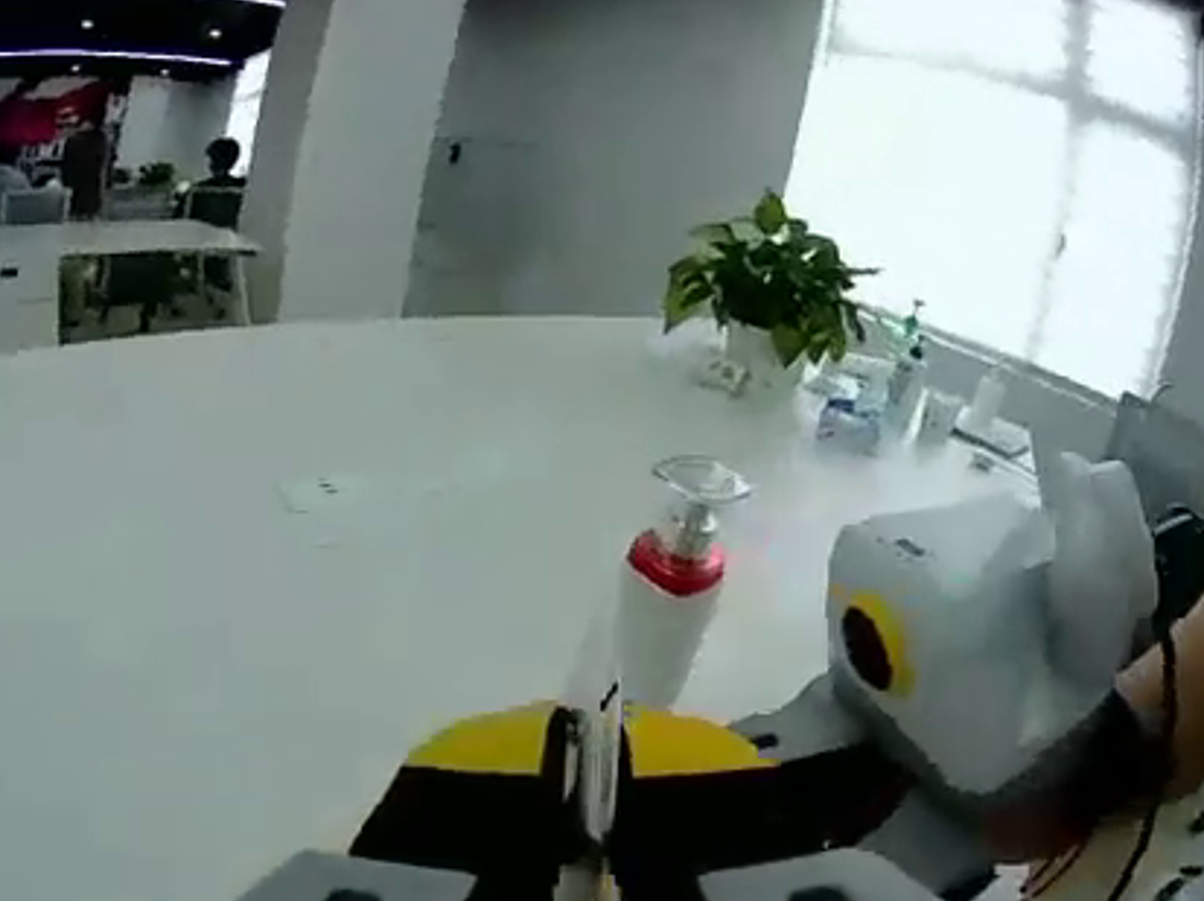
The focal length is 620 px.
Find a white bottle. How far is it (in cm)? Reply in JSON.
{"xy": [674, 561], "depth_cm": 25.9}
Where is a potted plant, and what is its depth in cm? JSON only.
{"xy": [765, 275], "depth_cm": 102.0}
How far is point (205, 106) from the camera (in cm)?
431.7
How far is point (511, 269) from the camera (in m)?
3.064
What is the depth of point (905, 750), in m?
0.124
